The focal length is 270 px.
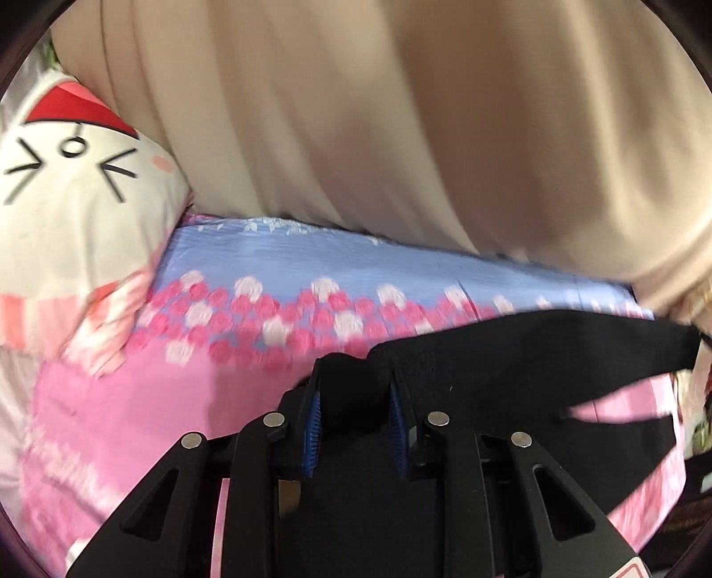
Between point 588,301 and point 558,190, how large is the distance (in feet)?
1.124

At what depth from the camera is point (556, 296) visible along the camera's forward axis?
17.46 inches

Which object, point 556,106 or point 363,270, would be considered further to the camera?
point 363,270

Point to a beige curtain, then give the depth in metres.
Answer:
(378, 125), 0.269 metres

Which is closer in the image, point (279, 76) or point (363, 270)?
point (279, 76)

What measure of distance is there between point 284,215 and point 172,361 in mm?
285

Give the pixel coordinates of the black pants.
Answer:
[525, 351]

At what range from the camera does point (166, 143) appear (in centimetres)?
27.5

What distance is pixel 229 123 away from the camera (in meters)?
0.269

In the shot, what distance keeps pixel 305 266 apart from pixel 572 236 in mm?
438

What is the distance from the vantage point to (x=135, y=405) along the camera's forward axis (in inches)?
8.67

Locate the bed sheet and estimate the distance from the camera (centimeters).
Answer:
(147, 400), 22.9 centimeters

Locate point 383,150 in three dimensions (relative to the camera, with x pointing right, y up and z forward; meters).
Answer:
(0.031, 0.179, 0.301)

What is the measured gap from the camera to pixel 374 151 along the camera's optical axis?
0.994 feet

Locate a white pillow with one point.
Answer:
[76,214]

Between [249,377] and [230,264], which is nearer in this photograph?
[249,377]

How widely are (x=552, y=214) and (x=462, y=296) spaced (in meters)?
0.196

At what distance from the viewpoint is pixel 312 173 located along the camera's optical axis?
0.343 metres

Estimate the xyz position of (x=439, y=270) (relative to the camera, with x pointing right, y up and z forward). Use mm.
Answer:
(131, 44, 427)

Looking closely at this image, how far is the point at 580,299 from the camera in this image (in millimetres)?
455

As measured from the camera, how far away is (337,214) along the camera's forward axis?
416 millimetres
